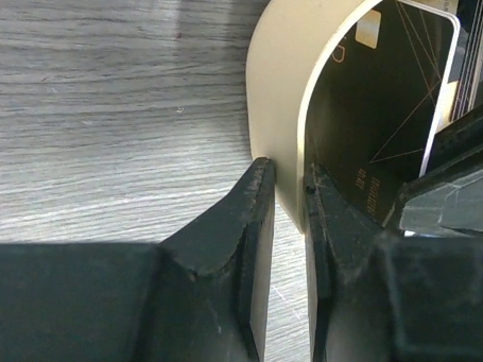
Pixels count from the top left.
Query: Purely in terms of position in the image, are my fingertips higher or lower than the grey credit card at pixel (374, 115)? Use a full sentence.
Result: In the image, the fingertips appear lower than the grey credit card at pixel (374, 115).
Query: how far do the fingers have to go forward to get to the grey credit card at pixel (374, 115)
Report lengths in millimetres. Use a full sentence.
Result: In the gripper's forward direction, the gap from the tips to the grey credit card at pixel (374, 115) measures 13 millimetres.
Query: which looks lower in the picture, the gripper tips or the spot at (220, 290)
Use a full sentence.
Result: In the picture, the spot at (220, 290) appears lower than the gripper tips.
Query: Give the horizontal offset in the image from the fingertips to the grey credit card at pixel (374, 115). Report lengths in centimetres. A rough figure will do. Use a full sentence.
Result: Taken left-right from the claw, the grey credit card at pixel (374, 115) is located 3 centimetres right.
